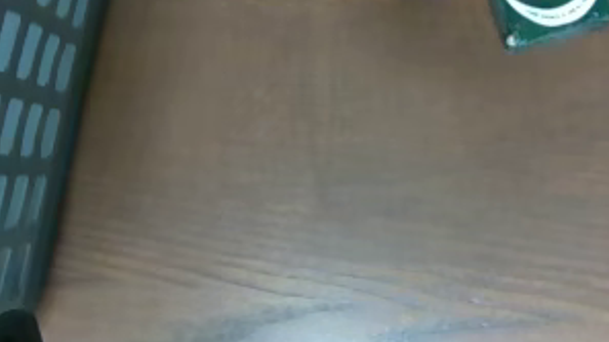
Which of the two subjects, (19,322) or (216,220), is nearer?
(19,322)

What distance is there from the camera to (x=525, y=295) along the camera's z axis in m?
0.375

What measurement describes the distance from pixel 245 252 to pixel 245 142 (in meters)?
0.065

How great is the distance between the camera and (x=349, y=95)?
1.291 ft

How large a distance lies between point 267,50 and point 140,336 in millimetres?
184

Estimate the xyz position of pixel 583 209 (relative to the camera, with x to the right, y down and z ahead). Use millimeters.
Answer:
(159, 22, 371)

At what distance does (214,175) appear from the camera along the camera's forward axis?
40.3 centimetres

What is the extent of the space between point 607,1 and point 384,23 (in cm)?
12.7

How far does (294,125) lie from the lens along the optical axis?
39.7 centimetres

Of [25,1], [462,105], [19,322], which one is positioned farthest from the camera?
[462,105]

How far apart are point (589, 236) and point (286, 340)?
0.601 feet

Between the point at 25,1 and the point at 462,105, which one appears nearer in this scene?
the point at 25,1

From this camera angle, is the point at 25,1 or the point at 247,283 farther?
the point at 247,283

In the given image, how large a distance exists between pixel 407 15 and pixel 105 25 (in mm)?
186

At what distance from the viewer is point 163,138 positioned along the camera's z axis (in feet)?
1.341

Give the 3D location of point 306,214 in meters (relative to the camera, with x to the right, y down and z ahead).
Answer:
(0.002, 0.025, 0.394)

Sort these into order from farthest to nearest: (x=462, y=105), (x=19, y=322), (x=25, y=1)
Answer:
1. (x=462, y=105)
2. (x=25, y=1)
3. (x=19, y=322)

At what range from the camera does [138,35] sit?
413 millimetres

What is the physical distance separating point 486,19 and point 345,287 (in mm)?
178

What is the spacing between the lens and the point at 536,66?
378mm

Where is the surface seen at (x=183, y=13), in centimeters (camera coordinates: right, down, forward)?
(-7.4, -9.7, 41.0)

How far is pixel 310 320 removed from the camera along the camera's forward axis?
0.392m

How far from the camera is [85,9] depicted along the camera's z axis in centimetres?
37.0
